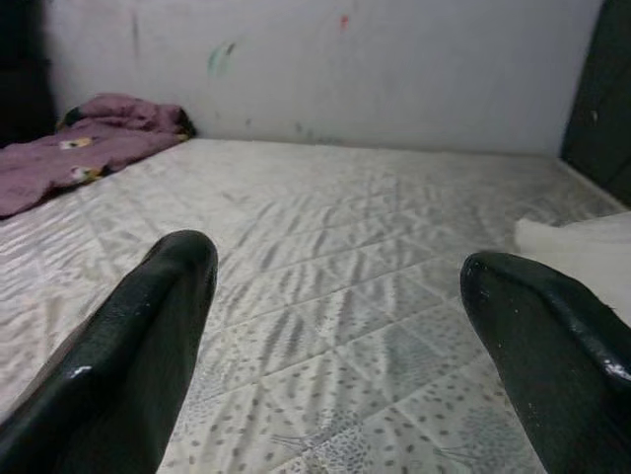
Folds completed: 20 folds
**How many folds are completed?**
20 folds are completed.

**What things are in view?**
A patterned quilted cover, a purple cloth, a pale wall with marks, a white item on the right, dark panels at the sides and two black gripper fingers.

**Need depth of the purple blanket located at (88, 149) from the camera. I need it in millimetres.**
1200

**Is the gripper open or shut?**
The gripper is open, with a wide gap between its two fingers.

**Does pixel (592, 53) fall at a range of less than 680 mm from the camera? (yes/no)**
No.

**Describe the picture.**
Two black gripper fingers reach over a wide surface with a pale patterned quilted cover, with a purple cloth lying at the far left and a marked wall behind.

